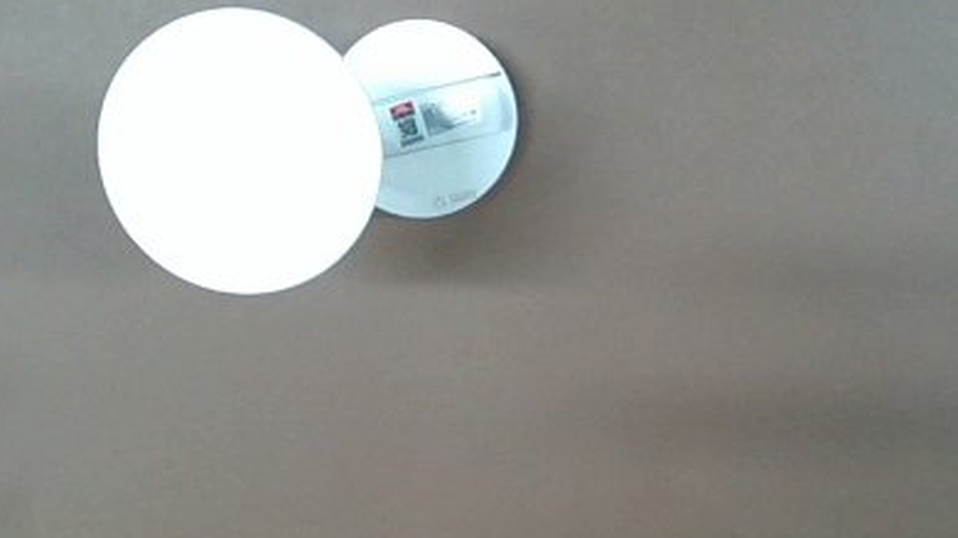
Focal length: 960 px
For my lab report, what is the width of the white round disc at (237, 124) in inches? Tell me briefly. 4.5 inches or so.
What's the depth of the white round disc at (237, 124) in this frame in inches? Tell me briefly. Approximately 15.5 inches.
